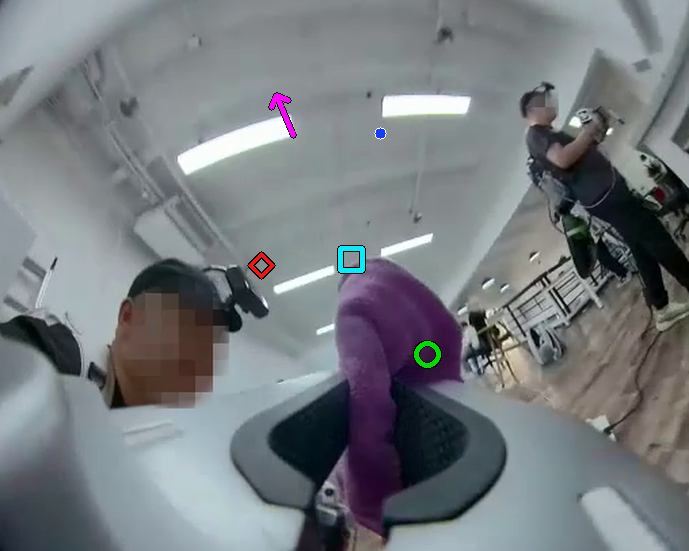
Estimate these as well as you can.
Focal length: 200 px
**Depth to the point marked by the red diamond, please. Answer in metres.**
4.10 metres

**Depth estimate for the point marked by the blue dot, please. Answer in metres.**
2.51 metres

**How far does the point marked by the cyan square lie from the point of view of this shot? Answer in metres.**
5.00 metres

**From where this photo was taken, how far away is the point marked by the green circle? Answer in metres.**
0.11 metres

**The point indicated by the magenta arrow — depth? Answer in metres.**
1.80 metres

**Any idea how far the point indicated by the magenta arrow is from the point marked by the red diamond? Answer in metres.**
3.03 metres

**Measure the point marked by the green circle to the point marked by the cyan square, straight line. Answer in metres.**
4.91 metres

